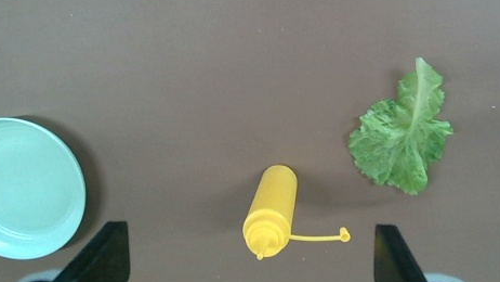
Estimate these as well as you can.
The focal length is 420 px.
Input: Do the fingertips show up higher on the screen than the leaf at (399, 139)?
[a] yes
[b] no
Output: [b]
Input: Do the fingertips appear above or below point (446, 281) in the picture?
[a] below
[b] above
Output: [b]
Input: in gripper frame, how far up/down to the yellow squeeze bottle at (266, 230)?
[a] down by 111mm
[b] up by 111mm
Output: [a]
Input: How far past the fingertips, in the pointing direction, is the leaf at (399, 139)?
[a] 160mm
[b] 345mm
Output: [b]
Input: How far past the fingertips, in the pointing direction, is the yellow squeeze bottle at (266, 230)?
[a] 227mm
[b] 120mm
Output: [a]
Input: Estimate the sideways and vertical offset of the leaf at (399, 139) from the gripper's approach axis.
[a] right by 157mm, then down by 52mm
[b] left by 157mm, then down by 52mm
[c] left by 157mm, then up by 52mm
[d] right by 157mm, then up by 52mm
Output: [a]
